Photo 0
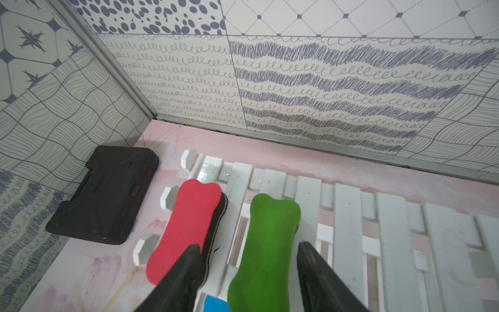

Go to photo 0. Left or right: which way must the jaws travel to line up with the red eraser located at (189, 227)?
left

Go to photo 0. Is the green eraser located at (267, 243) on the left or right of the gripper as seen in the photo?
right

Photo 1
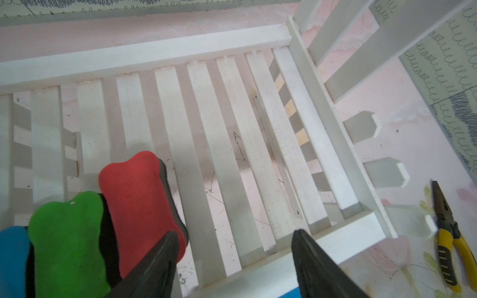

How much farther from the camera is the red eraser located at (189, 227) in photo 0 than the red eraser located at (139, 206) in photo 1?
2.3 cm

